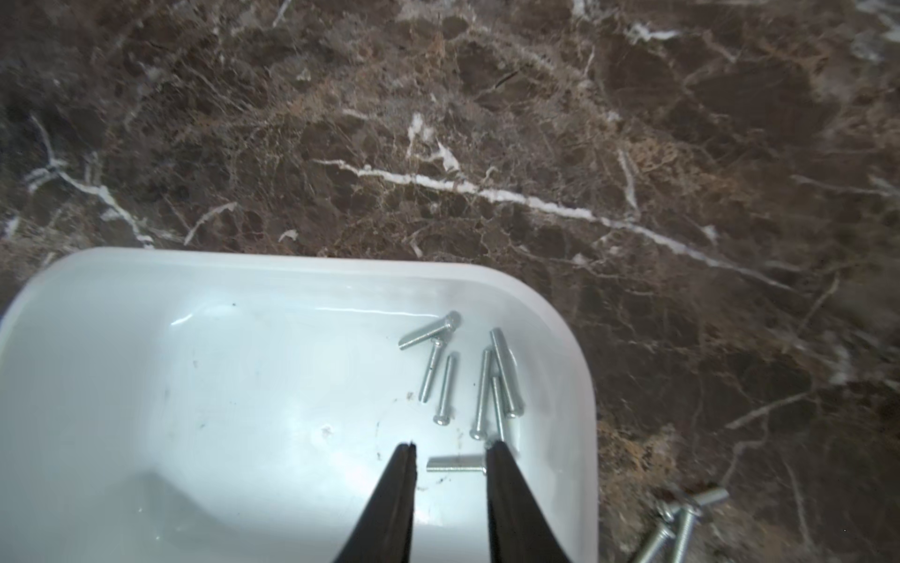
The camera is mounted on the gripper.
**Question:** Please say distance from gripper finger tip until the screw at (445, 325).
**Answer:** approx. 8.8 cm

